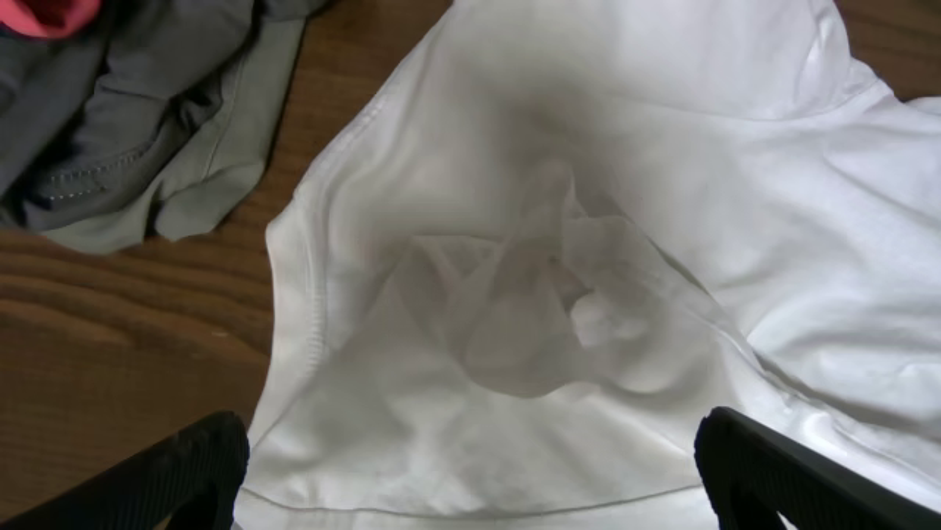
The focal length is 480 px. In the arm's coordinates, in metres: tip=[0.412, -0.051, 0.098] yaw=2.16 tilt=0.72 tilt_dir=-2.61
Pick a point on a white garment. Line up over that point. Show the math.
White garment: pixel (606, 234)
Going straight down, the gripper lands at: (457, 414)
Gap right in the picture ≈ 0.066 m
Gap up in the picture ≈ 0.080 m
Picture right, in the arm's axes = (cos(yaw), sin(yaw)) = (cos(2.16), sin(2.16)) = (-0.556, 0.831)
Picture up, in the arm's axes = (-sin(yaw), cos(yaw)) = (-0.831, -0.556)
Move = gap right × picture right + gap up × picture up = 0.066 × (-0.556, 0.831) + 0.080 × (-0.831, -0.556) = (-0.103, 0.010) m
Goal = tip + move = (0.412, -0.051) + (-0.103, 0.010) = (0.309, -0.041) m
Distance to move = √((-0.103)² + 0.010²) = 0.103 m
Already lined up (within 0.02 m)? 0.103 ≥ 0.02, so no
